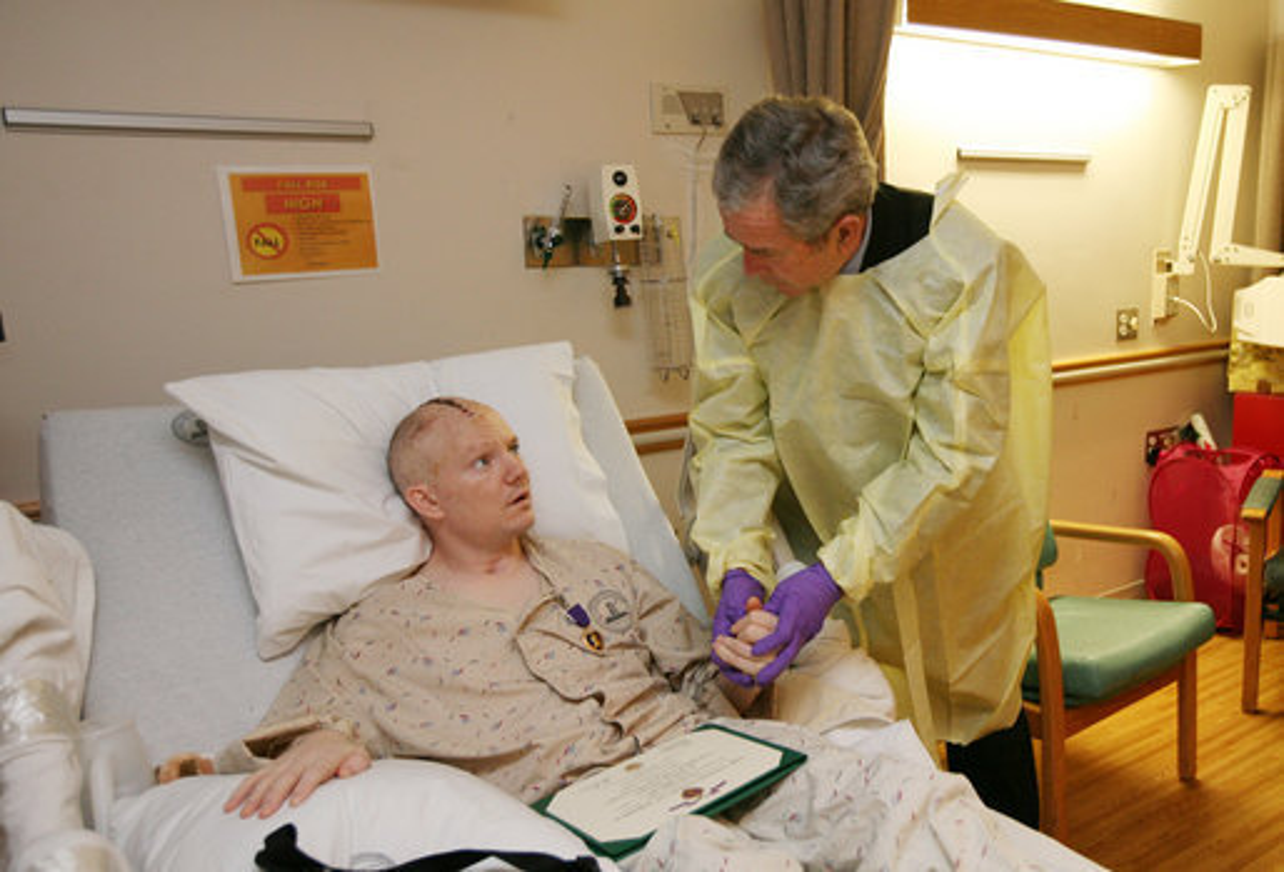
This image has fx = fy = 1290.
From where the picture was taken, the purple latex glove at <798, 615> is about 1.85 m away.
In reality, the purple latex glove at <798, 615> is 0.08 m wide.
The depth at the white pillow at <345, 478> is 2.05 m.
The physical width of the standing man at <875, 428> comes out to 0.58 m.
